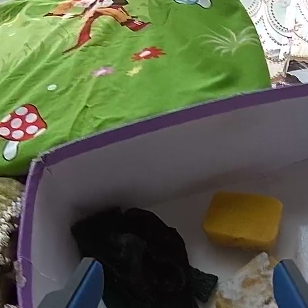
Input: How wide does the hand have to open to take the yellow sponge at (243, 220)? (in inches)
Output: Approx. 3 inches
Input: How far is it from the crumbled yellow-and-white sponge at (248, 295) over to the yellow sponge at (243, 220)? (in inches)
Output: Approx. 3 inches
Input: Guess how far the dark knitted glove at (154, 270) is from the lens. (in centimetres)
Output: Approx. 24 centimetres
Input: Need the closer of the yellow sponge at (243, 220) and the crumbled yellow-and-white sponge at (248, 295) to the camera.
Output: The crumbled yellow-and-white sponge
